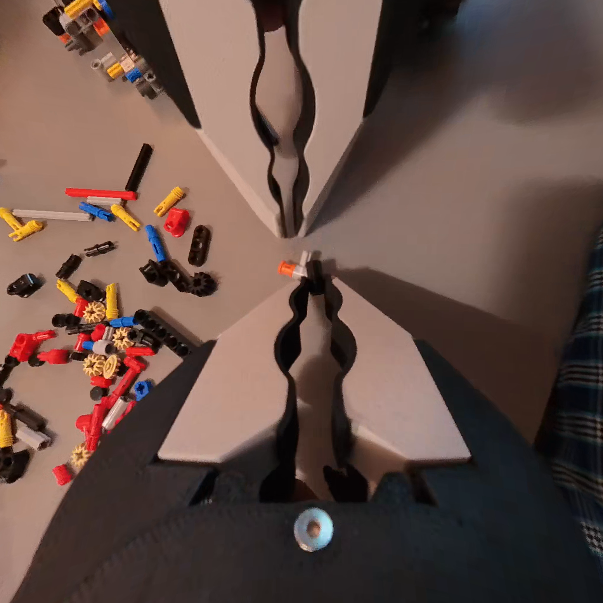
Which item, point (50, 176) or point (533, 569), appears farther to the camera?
point (50, 176)

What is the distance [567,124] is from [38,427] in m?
0.316

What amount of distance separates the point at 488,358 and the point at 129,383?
0.181 meters

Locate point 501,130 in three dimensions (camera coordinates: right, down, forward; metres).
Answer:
(0.103, -0.087, 0.157)

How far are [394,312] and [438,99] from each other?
4.63 inches

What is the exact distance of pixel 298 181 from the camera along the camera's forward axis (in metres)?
0.142

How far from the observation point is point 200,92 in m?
0.104

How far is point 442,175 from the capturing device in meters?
0.159

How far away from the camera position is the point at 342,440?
0.070m

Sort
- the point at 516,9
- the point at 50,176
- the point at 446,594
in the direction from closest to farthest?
the point at 446,594, the point at 516,9, the point at 50,176

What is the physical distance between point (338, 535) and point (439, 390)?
4.3 cm

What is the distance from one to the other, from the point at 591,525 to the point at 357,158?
0.186 metres

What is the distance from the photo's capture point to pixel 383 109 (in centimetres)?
17.3

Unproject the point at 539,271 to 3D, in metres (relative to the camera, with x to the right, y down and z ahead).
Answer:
(0.112, -0.014, 0.141)

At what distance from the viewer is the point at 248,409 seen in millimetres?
73

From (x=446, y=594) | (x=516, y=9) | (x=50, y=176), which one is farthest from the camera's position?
(x=50, y=176)

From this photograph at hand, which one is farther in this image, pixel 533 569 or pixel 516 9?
pixel 516 9

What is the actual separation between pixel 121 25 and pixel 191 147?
0.106 meters

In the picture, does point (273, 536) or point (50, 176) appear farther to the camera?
point (50, 176)

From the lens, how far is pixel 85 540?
0.170 ft

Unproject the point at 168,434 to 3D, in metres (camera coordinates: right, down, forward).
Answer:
(-0.028, 0.029, 0.068)

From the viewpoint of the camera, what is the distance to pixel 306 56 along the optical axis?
101mm

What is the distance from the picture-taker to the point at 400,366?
0.083 meters
